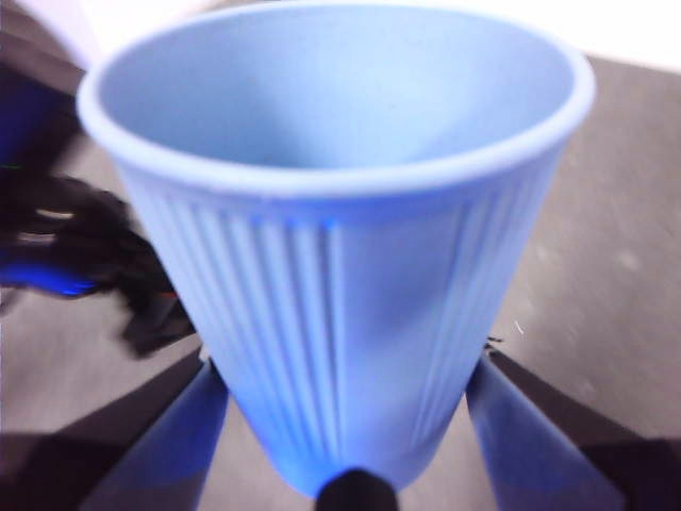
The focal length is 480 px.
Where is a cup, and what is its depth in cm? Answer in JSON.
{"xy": [377, 238], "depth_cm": 5.8}
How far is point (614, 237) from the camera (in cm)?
45.7
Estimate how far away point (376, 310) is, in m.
0.067
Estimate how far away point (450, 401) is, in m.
0.102
